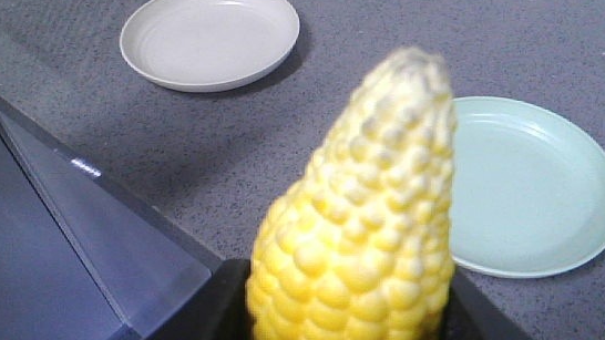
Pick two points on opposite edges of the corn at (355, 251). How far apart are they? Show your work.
Physical span ≈ 3.7 cm
Endpoints: (256, 239), (452, 263)
Span in the image = sqrt((452 - 256)^2 + (263 - 239)^2) = 197 px
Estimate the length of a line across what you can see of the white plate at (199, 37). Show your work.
Physical span ≈ 19.8 cm
Endpoints: (120, 37), (297, 37)
Span in the image = 297 - 120 = 177 px
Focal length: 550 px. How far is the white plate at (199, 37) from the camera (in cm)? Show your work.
Depth = focal length * physical span / span in the image = 550 * 19.8 / 177 = 61.5 cm
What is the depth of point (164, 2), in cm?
66.5
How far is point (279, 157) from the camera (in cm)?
52.2
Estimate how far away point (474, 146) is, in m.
0.52
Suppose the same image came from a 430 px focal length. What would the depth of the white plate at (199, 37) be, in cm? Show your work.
Depth = focal length * physical span / span in the image = 430 * 19.8 / 177 = 48.1 cm
